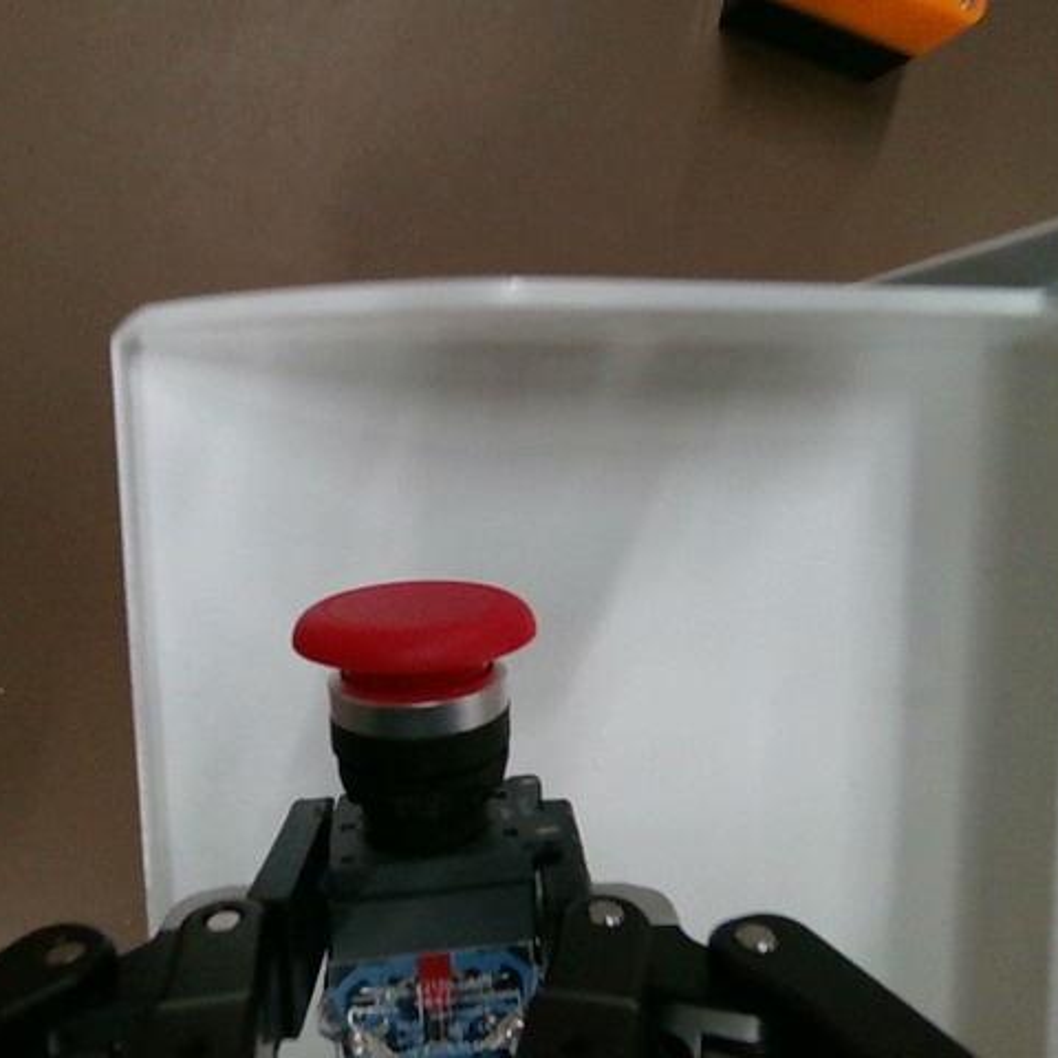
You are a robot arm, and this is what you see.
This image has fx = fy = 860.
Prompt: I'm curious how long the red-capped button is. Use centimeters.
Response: 4

